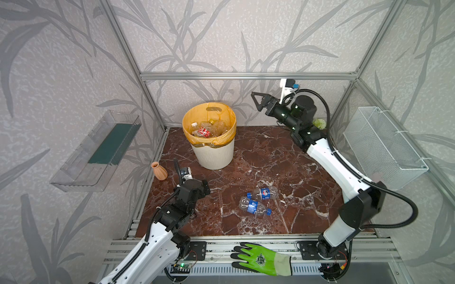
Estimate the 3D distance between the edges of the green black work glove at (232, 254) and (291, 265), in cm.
24.6
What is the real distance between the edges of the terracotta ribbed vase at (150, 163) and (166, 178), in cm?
11.4
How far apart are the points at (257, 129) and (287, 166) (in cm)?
33.6
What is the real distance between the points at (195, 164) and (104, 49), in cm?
67.8
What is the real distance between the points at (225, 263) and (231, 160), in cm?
51.6
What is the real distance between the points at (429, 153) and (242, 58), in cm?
86.9
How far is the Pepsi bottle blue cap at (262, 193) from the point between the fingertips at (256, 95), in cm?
47.6
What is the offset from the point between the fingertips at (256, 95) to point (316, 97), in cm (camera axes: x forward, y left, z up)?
-5.1, -21.0, -2.1
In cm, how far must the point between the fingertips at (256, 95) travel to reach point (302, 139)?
24.9
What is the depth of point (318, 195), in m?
0.917
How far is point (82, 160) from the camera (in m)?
0.634
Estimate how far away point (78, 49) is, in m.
0.617
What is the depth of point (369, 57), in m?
0.871
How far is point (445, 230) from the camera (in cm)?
58.0
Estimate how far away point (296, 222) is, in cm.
83.2
